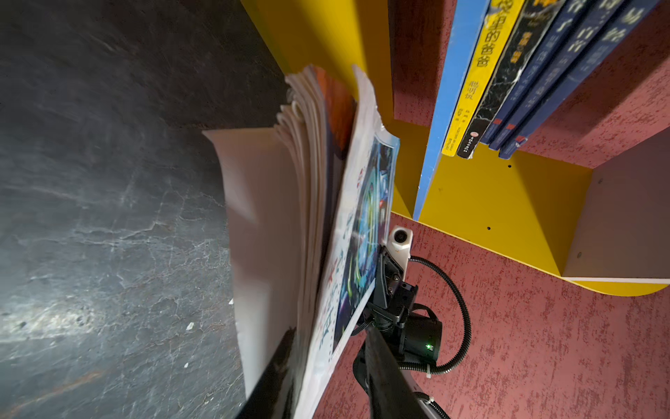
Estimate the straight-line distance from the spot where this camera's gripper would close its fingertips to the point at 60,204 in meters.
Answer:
0.137

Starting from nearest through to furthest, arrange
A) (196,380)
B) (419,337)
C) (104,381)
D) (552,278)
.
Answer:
(104,381)
(196,380)
(419,337)
(552,278)

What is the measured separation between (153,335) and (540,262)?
56.8 cm

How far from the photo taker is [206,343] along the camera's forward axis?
0.238 metres

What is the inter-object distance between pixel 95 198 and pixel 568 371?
105.7 cm

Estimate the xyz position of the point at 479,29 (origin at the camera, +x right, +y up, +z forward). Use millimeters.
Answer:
(68, 77, 108)

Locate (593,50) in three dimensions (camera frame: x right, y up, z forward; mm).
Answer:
(118, 67, 107)

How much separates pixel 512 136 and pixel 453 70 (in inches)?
3.49

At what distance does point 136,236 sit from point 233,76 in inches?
4.60

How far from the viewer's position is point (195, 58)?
0.463 feet

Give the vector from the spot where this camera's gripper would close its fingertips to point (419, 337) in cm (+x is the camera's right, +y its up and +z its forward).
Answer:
(13.6, -13.5, 27.0)

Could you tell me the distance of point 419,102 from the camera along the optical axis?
0.578 m

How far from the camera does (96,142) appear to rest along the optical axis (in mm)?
114

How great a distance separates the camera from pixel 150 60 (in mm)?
122

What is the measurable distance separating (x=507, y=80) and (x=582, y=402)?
3.123ft

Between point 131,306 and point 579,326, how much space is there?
3.434ft

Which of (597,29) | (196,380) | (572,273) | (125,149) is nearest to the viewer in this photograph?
(597,29)

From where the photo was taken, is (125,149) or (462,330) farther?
(462,330)

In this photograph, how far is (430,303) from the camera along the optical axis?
802 millimetres

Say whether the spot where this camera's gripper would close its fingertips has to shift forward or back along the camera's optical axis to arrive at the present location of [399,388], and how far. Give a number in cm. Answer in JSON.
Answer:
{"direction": "back", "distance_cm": 2.9}

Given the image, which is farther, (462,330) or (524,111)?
(462,330)

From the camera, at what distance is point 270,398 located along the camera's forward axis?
6.3cm

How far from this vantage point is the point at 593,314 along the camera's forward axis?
2.276 ft

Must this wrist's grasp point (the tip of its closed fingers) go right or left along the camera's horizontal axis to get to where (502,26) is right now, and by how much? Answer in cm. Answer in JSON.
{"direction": "right", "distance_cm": 8.4}

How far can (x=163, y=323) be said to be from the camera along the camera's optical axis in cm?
18.3

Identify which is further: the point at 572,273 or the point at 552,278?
the point at 552,278

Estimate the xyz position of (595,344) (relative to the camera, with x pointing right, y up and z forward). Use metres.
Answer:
(0.752, -0.362, 0.672)
